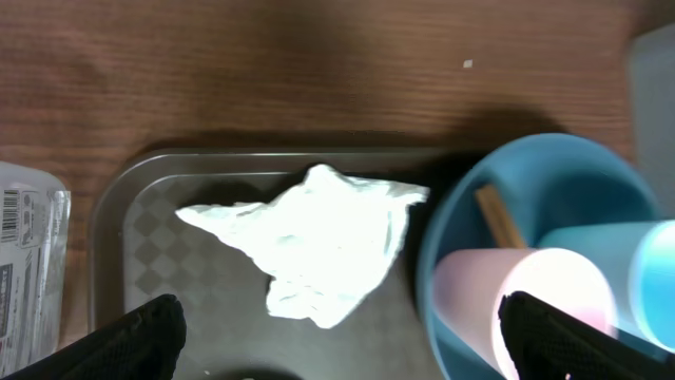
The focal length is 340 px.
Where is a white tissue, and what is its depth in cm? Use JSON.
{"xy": [320, 238], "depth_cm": 21.9}
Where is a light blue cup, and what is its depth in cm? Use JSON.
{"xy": [629, 248], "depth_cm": 19.8}
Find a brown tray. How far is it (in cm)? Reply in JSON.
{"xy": [155, 258], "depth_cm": 20.9}
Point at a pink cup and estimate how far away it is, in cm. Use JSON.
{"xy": [479, 274], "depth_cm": 19.4}
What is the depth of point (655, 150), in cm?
29.5
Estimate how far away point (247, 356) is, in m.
0.220
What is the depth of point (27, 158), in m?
0.197
